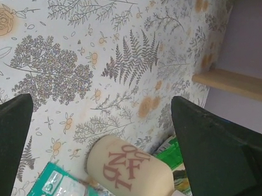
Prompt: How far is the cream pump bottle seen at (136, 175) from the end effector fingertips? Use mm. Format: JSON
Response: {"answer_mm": 227}

